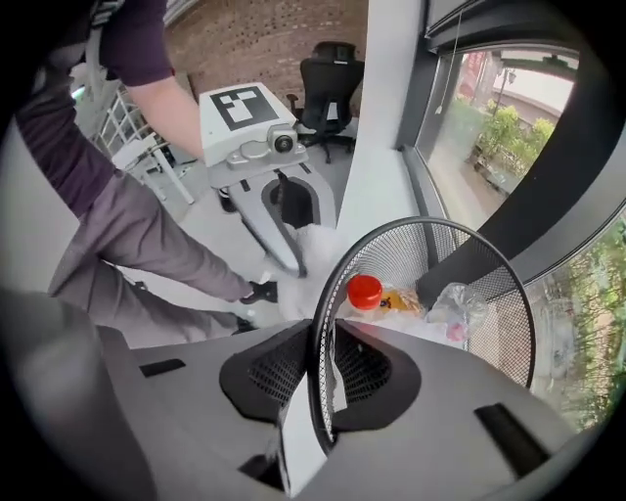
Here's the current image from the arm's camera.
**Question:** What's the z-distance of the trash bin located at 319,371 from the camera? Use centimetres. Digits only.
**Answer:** 9.8

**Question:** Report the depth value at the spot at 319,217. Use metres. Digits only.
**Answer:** 0.126

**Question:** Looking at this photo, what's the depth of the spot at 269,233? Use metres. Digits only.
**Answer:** 0.111

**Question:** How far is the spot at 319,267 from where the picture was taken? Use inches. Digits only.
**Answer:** 4.5

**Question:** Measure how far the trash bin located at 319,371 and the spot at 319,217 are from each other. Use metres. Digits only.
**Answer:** 0.127

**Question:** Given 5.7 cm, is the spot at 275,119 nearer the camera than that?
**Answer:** no

